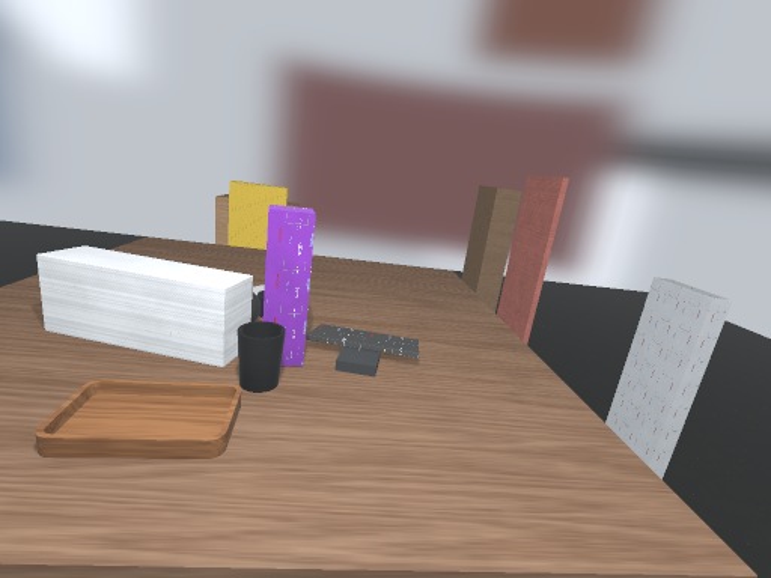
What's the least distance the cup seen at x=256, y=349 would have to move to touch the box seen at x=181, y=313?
1.1 in
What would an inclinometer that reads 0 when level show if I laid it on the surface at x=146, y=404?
0 deg
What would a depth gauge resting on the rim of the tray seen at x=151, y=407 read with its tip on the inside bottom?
0.5 in
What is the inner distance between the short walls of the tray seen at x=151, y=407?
5.1 in
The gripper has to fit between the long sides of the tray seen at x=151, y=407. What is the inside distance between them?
3.0 in
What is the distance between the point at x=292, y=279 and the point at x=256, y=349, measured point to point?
3.6 in
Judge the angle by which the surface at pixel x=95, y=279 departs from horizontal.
90 deg
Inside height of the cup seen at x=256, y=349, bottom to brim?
2.2 in
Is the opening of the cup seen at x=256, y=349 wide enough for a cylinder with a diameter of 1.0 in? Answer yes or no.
yes
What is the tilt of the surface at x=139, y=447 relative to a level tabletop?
89 deg
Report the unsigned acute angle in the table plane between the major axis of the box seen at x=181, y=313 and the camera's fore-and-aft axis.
83 deg
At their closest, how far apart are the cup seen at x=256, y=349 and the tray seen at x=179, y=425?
0.7 in
